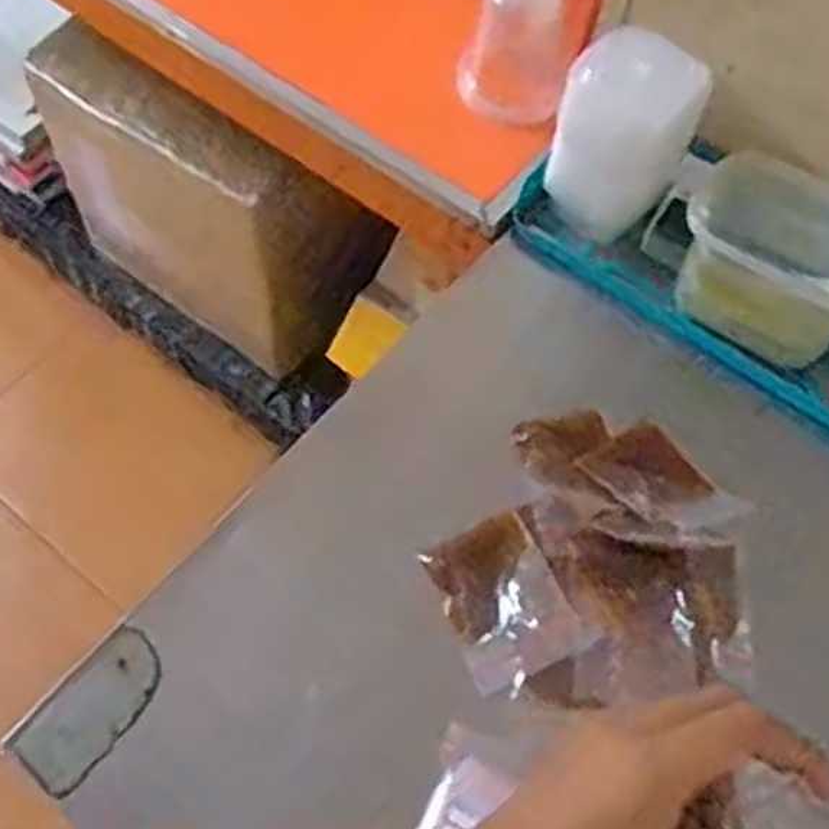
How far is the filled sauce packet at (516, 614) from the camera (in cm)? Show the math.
Edges: (453, 536), (536, 676)
Real size: about 9.9 cm
Apparent size = sqrt((536 - 453)^2 + (676 - 536)^2) = 163 px
Focal length: about 1090 px
Depth = focal length * real size / apparent size = 1090 * 9.9 / 163 = 66.2 cm
